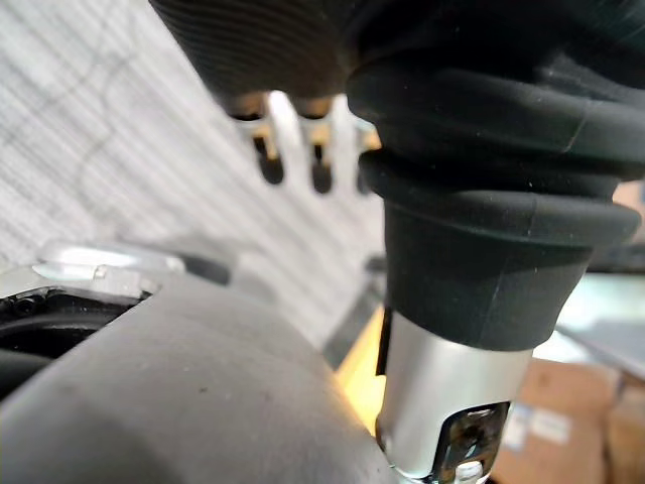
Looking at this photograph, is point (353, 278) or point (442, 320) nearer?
point (442, 320)

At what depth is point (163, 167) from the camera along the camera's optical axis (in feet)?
1.77

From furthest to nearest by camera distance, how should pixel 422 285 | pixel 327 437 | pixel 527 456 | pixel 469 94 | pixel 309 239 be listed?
pixel 309 239 > pixel 527 456 > pixel 327 437 > pixel 422 285 > pixel 469 94

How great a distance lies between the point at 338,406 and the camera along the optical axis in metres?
0.13

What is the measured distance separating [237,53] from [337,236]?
644mm

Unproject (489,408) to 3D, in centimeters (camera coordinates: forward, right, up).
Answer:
(8.7, 4.5, -4.5)

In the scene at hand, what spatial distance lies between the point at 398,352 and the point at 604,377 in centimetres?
51.6

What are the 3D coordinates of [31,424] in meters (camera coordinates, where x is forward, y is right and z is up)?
(0.080, -0.082, -0.047)

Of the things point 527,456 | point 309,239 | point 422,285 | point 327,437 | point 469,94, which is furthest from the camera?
point 309,239

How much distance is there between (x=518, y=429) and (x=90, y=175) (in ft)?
2.50

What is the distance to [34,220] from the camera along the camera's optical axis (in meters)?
0.44

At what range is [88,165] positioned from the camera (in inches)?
18.96

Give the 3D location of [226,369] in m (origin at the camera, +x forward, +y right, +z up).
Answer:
(0.119, -0.042, -0.047)

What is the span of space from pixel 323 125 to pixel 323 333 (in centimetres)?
61.6

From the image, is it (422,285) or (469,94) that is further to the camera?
(422,285)

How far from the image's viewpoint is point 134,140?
51.8 cm

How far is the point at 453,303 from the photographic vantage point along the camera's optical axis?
7.2cm

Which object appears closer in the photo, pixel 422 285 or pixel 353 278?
pixel 422 285

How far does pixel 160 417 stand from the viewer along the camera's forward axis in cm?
9.0

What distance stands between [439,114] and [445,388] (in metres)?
0.07

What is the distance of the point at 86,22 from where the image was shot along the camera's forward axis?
48.2cm

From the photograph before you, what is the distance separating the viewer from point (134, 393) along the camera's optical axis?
0.315 ft

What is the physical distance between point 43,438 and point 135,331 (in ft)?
0.18
